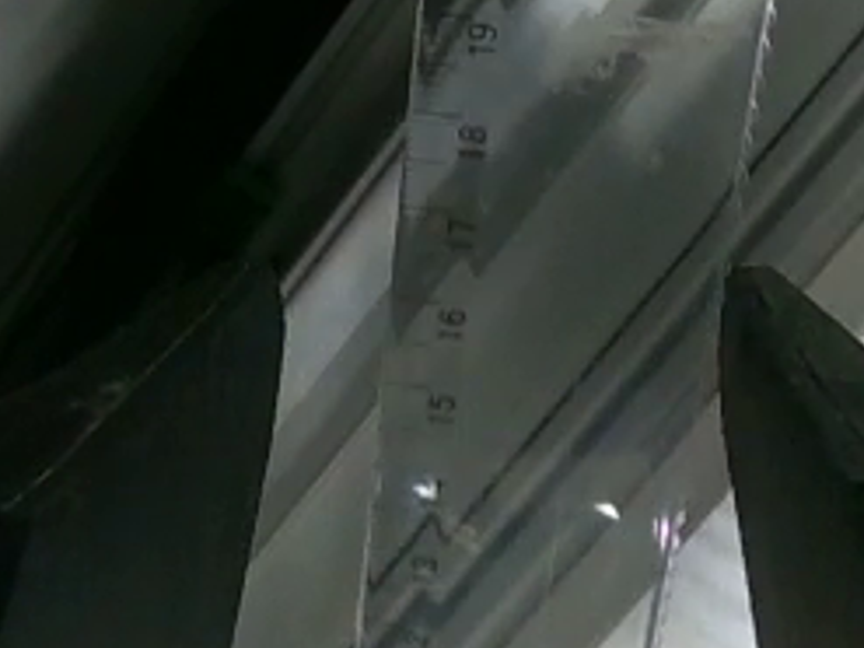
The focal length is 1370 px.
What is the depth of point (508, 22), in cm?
13.3
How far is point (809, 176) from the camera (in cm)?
14.7
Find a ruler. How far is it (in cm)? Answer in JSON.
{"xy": [589, 26], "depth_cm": 13.3}
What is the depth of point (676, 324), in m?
0.14
